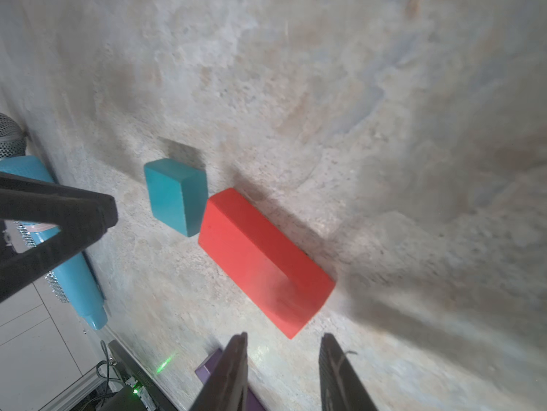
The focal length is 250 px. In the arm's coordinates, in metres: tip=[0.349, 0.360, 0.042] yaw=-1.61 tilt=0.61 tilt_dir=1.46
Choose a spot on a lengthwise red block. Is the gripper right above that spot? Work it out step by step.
Lengthwise red block: at (286, 284)
Going straight down, the gripper lands at: (294, 329)
Error right in the image ≈ -0.006 m
Error up in the image ≈ 0.018 m
Image right, in the arm's axes = (cos(yaw), sin(yaw)) = (cos(-1.61), sin(-1.61)) = (-0.039, -0.999)
Image up, in the arm's axes = (-sin(yaw), cos(yaw)) = (0.999, -0.039)
Move = error right × image right + error up × image up = -0.006 × (-0.039, -0.999) + 0.018 × (0.999, -0.039) = (0.018, 0.005) m
Goal = tip + move = (0.349, 0.360) + (0.018, 0.005) = (0.367, 0.365) m
Length of the move = √(0.018² + 0.005²) = 0.019 m
Lined up (within 0.02 m)? 0.019 < 0.02, so yes
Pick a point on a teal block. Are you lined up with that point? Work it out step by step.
Teal block: at (176, 183)
Going straight down, the gripper lands at: (294, 329)
Error right in the image ≈ -0.064 m
Error up in the image ≈ 0.046 m
Image right, in the arm's axes = (cos(yaw), sin(yaw)) = (cos(-1.61), sin(-1.61)) = (-0.039, -0.999)
Image up, in the arm's axes = (-sin(yaw), cos(yaw)) = (0.999, -0.039)
Move = error right × image right + error up × image up = -0.064 × (-0.039, -0.999) + 0.046 × (0.999, -0.039) = (0.048, 0.062) m
Goal = tip + move = (0.349, 0.360) + (0.048, 0.062) = (0.397, 0.422) m
Length of the move = √(0.048² + 0.062²) = 0.078 m
Lined up (within 0.02 m)? 0.078 ≥ 0.02, so no
